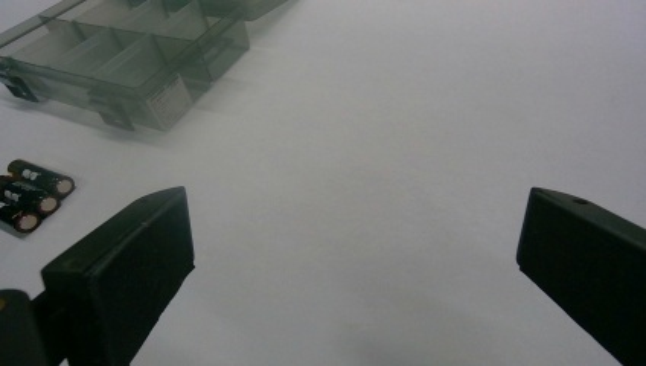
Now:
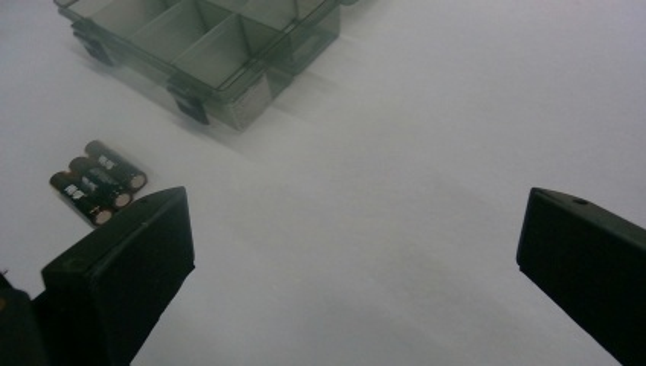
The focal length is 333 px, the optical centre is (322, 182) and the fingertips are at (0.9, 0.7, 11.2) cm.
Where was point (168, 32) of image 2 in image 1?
[87, 59]
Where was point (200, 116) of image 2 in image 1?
[125, 124]
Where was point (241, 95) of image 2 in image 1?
[159, 93]
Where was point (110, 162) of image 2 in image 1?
[34, 173]
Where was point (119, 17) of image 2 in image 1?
[40, 54]
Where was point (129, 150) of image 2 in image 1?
[55, 165]
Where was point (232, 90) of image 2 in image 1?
[148, 87]
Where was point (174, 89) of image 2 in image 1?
[95, 99]
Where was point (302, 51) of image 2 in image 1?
[214, 56]
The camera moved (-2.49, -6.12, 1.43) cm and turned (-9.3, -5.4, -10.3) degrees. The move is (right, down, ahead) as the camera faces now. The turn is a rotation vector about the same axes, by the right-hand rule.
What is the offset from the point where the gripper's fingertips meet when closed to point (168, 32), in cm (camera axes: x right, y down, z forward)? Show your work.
Match in image 1: (87, 59)
Lens distortion: small
Corrected for the turn = (87, 59) rotated by (9.3, 5.4, 10.3) degrees = (144, -37)
Disparity in y = -37 - 32 = -69 px
Pixels from centre = -37 - 182 = -219 px
Depth = (focal length × move down - pixels from centre × move ahead) / disparity = (333 × (-6.12) - (-219) × 1.43) / (-69) = (-2037.96 - (-313.17)) / (-69) = -1724.79 / (-69) = 25.0 cm
Right of the camera = (x - centre x) × depth / focal length = (168 - 322) × 25.0 / 333 = -11.6 cm
Down from the camera = (y - centre y) × depth / focal length = (32 - 182) × 25.0 / 333 = -11.3 cm
From the fingertips = (right, down, depth) - fingertips = (-11.6, -11.3, 25.0) - (0.9, 0.7, 11.2) = (-12.5, -12.0, 13.8) cm
Between the fingers? no
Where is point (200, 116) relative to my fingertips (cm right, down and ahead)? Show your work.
Match in image 1: (125, 124)
Lens distortion: small
Corrected for the turn = (125, 124) rotated by (9.3, 5.4, 10.3) degrees = (175, 38)
Disparity in y = 38 - 116 = -78 px
Pixels from centre = 38 - 182 = -144 px
Depth = (focal length × move down - pixels from centre × move ahead) / disparity = (333 × (-6.12) - (-144) × 1.43) / (-78) = (-2037.96 - (-205.92)) / (-78) = -1832.04 / (-78) = 23.5 cm
Right of the camera = (x - centre x) × depth / focal length = (200 - 322) × 23.5 / 333 = -8.6 cm
Down from the camera = (y - centre y) × depth / focal length = (116 - 182) × 23.5 / 333 = -4.7 cm
From the fingertips = (right, down, depth) - fingertips = (-8.6, -4.7, 23.5) - (0.9, 0.7, 11.2) = (-9.5, -5.4, 12.3) cm
Between the fingers? no
